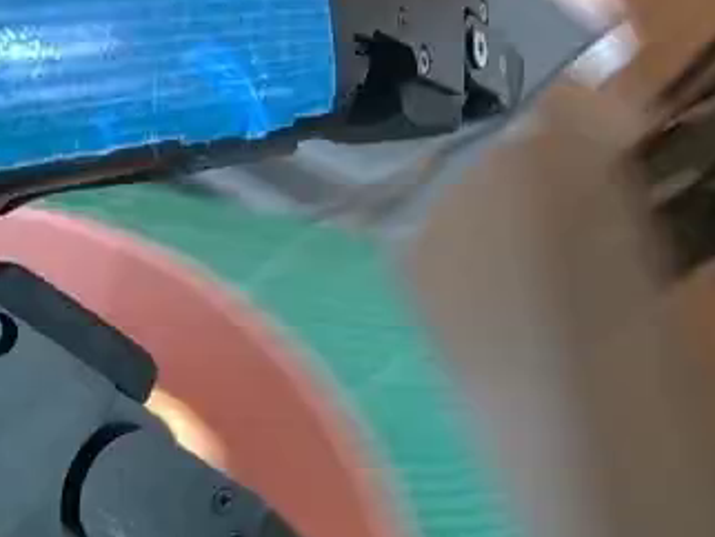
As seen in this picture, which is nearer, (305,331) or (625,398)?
(305,331)

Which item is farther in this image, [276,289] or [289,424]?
[276,289]

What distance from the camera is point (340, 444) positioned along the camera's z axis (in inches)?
10.64

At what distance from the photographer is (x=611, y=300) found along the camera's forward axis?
8.032 feet

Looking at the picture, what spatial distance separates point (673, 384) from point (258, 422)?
88.35 inches

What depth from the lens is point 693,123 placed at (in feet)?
9.923

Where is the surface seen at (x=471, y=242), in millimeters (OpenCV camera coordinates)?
(284, -64, 2179)

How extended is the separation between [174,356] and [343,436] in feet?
0.197

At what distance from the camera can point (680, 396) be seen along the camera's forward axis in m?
2.312

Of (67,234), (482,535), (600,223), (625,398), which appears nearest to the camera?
(67,234)

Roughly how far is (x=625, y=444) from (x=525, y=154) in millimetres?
1117

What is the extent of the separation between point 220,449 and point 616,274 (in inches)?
96.65

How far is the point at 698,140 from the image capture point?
9.767ft

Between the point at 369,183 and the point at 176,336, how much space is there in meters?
0.846

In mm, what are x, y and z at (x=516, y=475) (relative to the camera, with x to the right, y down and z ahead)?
(305, 400, 1685)

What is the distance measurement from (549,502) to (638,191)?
176.1 cm

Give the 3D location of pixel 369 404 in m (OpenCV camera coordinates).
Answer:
(0.006, 0.069, 0.440)

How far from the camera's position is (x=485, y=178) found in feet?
8.141

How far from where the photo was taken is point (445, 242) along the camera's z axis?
2.101 meters

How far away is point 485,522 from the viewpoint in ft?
1.417

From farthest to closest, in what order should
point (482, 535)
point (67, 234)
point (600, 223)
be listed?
point (600, 223), point (482, 535), point (67, 234)

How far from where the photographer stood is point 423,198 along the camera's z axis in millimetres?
1180
